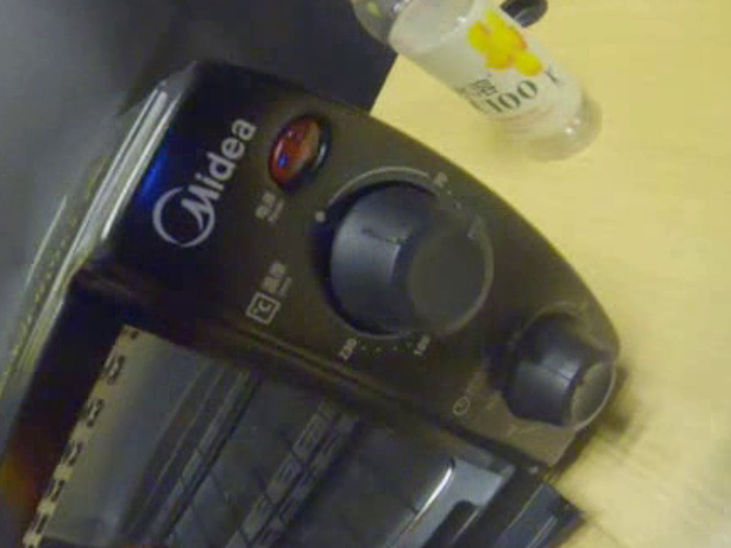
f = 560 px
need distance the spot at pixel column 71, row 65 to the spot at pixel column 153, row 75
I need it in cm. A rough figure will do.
8 cm
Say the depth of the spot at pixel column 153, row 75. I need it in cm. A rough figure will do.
45 cm
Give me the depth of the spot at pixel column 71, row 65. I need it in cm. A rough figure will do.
42 cm
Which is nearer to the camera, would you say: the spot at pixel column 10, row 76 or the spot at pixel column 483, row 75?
the spot at pixel column 483, row 75
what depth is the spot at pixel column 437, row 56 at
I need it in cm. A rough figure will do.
25 cm
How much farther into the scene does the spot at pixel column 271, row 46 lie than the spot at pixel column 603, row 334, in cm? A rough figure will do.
34 cm
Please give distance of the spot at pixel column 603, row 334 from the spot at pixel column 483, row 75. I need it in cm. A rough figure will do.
15 cm
